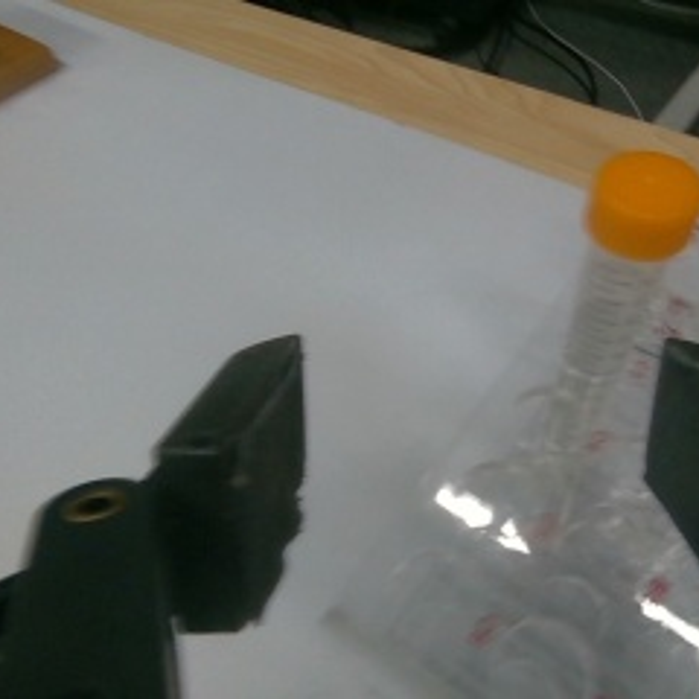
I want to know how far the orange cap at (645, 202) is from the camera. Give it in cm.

about 11.6 cm

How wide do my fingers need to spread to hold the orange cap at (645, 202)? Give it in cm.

about 1.9 cm

